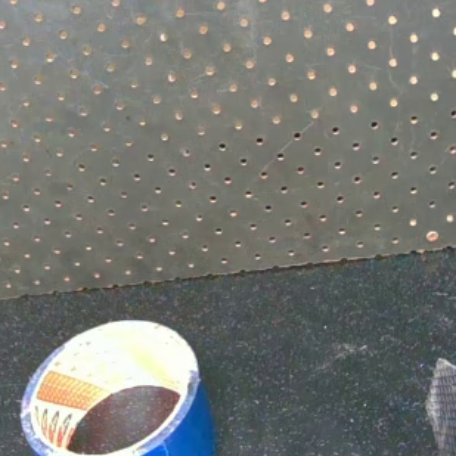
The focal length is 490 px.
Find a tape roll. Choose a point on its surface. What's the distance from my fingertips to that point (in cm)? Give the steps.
Where the fingertips would meet: pixel (208, 370), depth ≈ 9.9 cm
Tape roll: pixel (115, 418), depth ≈ 27.6 cm
Forward = object depth - fingertip depth = 27.6 - 9.9 = 17.7 cm
Right of the fingertips ≈ -5.2 cm
Down from the fingertips ≈ 8.2 cm
Straight-line distance = √(forward² + right² + down²) = √(17.7² + (-5.2)² + 8.2²) = 20.2 cm
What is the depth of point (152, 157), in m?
0.34
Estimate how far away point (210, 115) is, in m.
0.32
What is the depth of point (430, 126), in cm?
31.3
